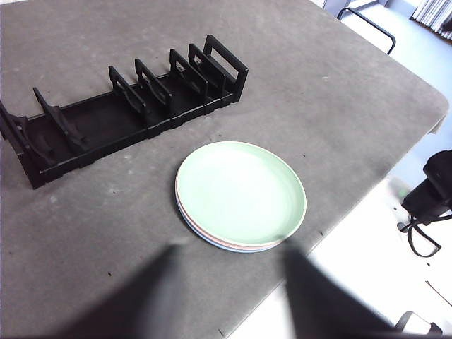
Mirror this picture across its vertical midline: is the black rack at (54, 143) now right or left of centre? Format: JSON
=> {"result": "right"}
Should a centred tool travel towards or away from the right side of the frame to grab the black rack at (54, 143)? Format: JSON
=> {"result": "away from"}
